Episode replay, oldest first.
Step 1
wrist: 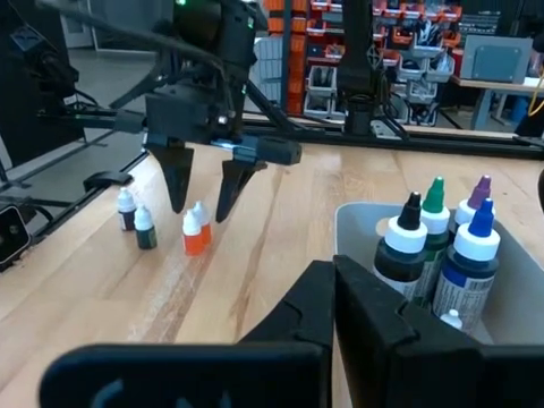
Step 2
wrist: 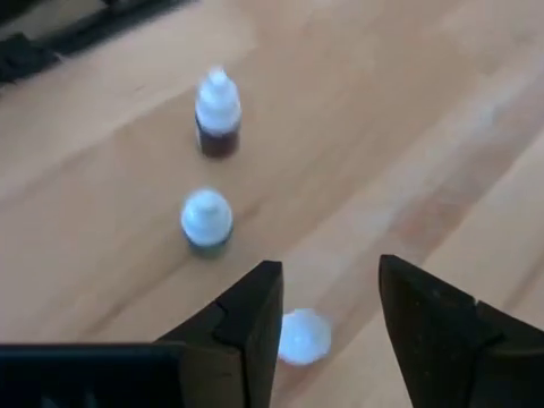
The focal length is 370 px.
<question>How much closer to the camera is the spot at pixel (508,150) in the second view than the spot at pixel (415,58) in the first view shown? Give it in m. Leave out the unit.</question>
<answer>1.80</answer>
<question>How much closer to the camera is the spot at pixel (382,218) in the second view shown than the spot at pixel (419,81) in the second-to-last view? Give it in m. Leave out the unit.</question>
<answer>1.83</answer>
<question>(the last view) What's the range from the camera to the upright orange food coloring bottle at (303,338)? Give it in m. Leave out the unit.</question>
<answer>0.15</answer>
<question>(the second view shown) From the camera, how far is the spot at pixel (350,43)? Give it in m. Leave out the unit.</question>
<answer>0.20</answer>
